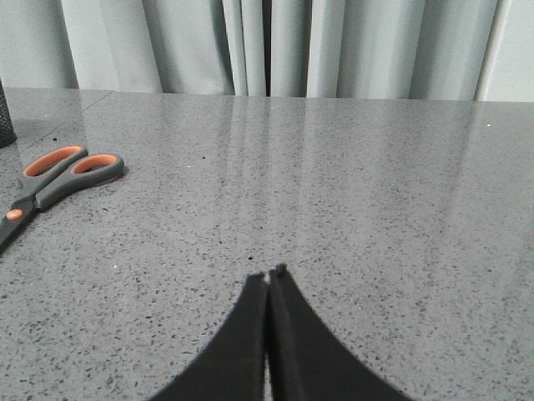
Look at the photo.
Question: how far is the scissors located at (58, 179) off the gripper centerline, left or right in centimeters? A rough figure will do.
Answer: left: 17 centimeters

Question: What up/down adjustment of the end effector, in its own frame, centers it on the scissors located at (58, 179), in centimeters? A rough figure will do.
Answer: down: 4 centimeters

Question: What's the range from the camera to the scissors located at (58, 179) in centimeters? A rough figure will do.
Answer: 34 centimeters

